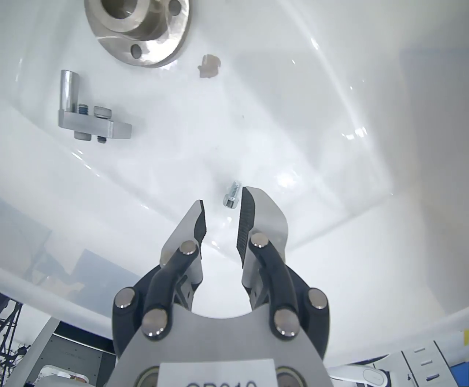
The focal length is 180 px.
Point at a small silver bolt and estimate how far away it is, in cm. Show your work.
Location: (231, 194)
Edges: (227, 207), (239, 181)
Apparent size = sqrt((239 - 227)^2 + (207 - 181)^2) = 29 px
Actual size: about 2.5 cm
Depth = focal length * actual size / apparent size = 180 * 2.5 / 29 = 15.5 cm
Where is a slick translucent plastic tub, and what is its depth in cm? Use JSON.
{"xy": [311, 128], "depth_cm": 12.4}
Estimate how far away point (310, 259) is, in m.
0.21
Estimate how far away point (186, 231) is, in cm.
9.9
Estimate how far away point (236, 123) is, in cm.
12.5
